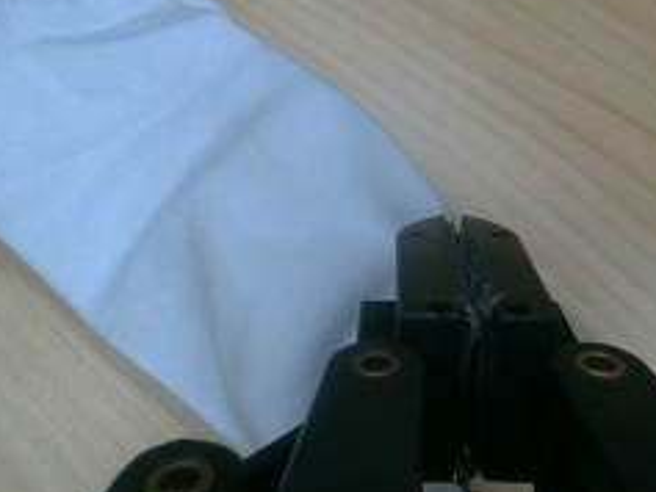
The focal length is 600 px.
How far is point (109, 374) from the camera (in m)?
0.15
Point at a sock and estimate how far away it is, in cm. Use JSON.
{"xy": [184, 178], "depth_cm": 16.5}
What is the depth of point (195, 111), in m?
0.17
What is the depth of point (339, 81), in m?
0.18
